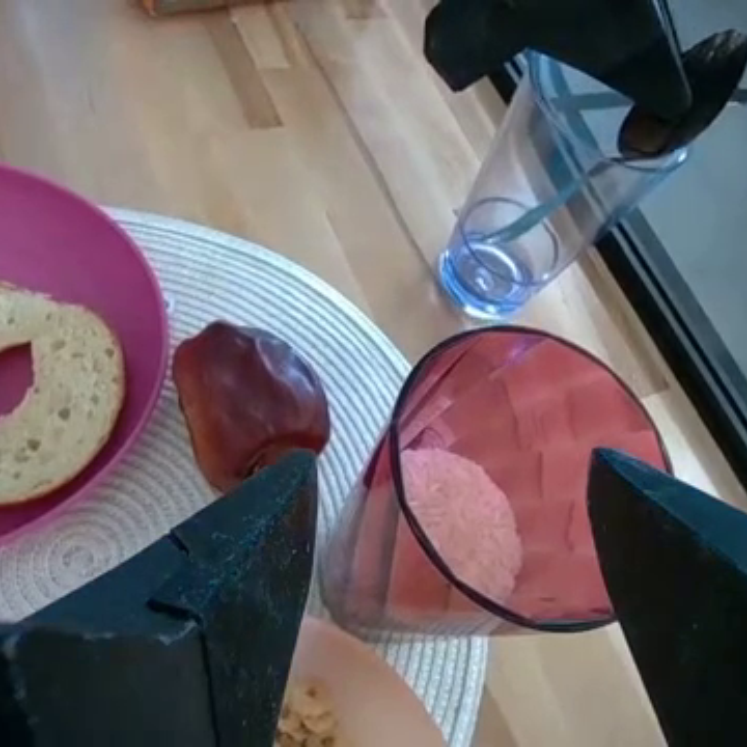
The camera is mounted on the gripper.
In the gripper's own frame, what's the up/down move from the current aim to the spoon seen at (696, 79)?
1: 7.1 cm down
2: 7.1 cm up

2

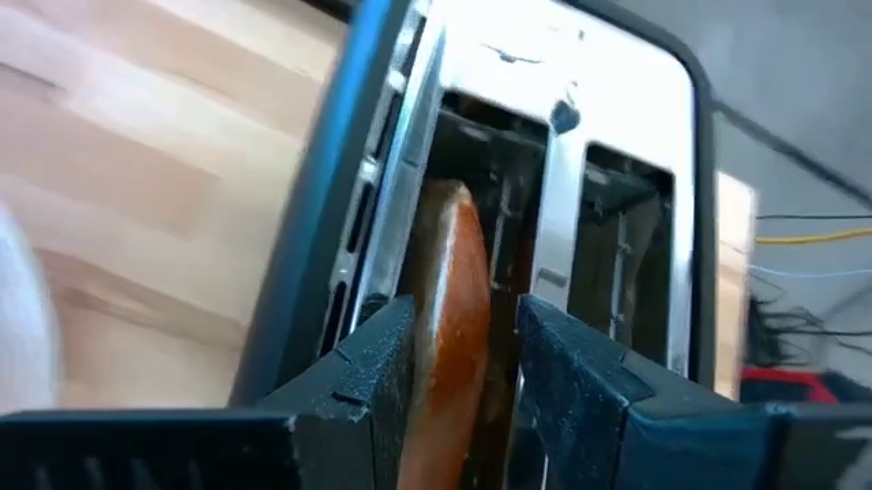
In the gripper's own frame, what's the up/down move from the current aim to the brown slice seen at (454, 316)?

0.3 cm up.

